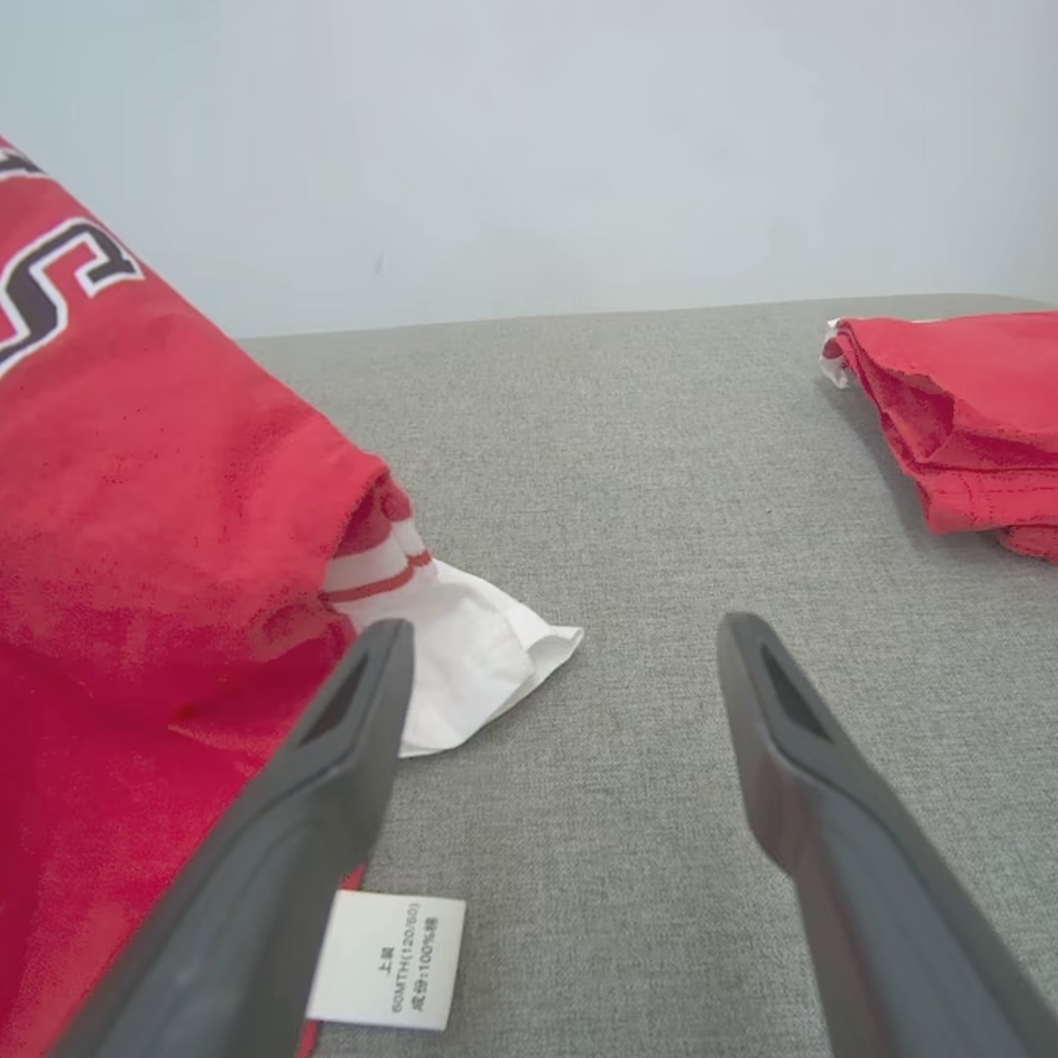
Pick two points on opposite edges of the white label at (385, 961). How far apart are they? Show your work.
True size ~ 2.6 cm
Endpoints: (380, 1026), (392, 896)
Apparent size = sqrt((392 - 380)**2 + (1026 - 896)**2) = 131 px
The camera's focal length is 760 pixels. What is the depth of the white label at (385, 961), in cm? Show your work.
Depth = focal length * true size / apparent size = 760 * 2.6 / 131 = 15.1 cm
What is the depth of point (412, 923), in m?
0.169
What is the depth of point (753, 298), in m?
0.624
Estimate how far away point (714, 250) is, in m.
0.601
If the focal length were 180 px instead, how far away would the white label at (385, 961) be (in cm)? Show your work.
Depth = focal length * true size / apparent size = 180 * 2.6 / 131 = 3.6 cm
